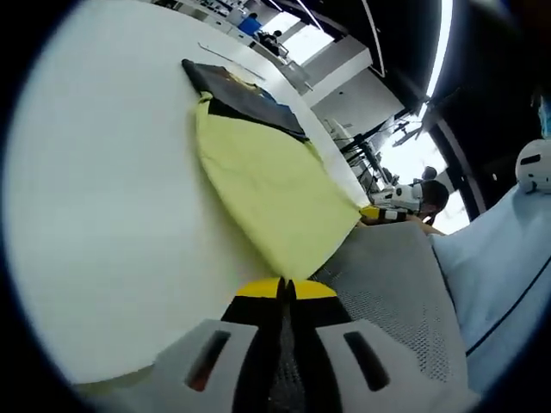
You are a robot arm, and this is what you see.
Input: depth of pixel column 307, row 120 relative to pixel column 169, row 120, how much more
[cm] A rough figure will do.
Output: Pixel column 307, row 120 sits 51 cm further back.
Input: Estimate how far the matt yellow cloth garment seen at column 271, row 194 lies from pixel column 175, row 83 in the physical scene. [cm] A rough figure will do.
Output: They're about 22 cm apart.
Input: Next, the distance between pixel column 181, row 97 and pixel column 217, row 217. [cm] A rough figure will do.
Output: Estimated: 17 cm.
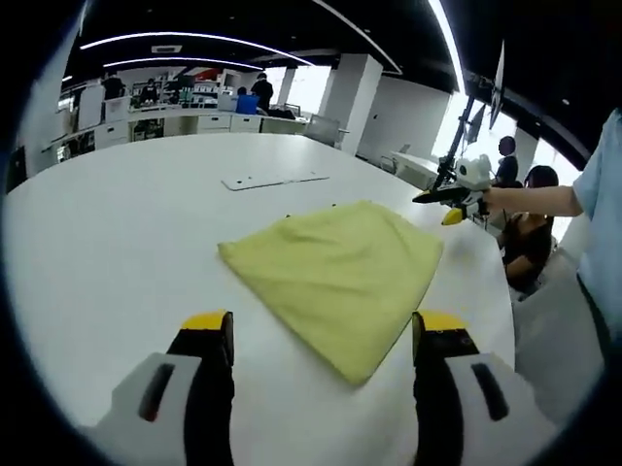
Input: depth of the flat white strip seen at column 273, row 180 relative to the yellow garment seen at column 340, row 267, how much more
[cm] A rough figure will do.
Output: The flat white strip seen at column 273, row 180 sits 19 cm further back.
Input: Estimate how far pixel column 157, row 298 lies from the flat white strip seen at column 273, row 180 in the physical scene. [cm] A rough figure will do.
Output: They're about 35 cm apart.
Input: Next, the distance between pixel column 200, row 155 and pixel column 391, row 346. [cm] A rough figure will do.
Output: Estimated: 60 cm.
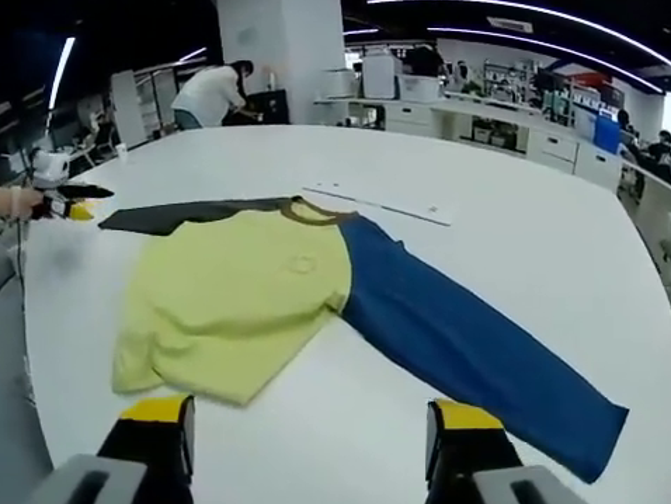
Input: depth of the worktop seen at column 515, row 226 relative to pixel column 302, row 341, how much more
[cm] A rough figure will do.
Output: The worktop seen at column 515, row 226 sits 17 cm further back.
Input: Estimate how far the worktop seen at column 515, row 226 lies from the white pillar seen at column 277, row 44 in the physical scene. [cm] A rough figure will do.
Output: They're about 282 cm apart.
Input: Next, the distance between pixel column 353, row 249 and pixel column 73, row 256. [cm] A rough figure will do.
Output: Estimated: 54 cm.
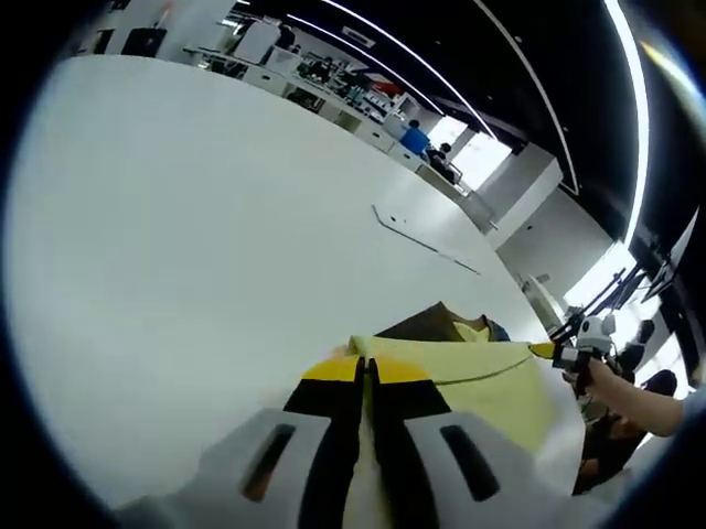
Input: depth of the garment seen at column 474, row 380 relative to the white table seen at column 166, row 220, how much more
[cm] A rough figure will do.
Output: The garment seen at column 474, row 380 sits 6 cm further back.
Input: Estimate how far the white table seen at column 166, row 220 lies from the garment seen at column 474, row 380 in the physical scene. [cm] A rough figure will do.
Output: They're about 28 cm apart.
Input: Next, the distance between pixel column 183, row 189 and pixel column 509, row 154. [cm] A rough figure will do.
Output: Estimated: 582 cm.
